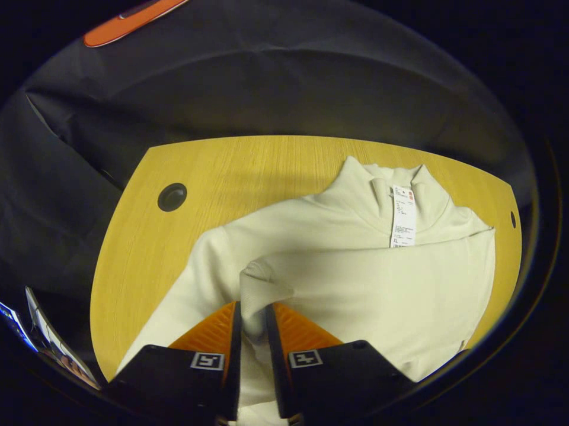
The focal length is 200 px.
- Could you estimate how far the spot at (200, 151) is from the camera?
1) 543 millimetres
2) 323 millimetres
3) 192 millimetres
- 2
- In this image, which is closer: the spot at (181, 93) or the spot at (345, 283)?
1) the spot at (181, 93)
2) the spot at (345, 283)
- 2
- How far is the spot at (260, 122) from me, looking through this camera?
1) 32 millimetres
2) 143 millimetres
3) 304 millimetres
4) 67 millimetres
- 3
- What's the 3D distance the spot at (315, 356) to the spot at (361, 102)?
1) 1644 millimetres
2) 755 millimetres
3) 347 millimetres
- 3
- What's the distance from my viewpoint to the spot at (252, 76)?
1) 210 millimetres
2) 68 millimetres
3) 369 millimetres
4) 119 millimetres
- 1
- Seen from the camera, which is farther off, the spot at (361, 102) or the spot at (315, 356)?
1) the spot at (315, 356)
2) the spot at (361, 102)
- 2
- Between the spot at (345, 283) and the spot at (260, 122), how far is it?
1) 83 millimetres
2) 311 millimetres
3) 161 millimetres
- 2
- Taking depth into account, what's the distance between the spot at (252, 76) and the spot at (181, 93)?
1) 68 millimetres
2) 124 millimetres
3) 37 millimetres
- 2
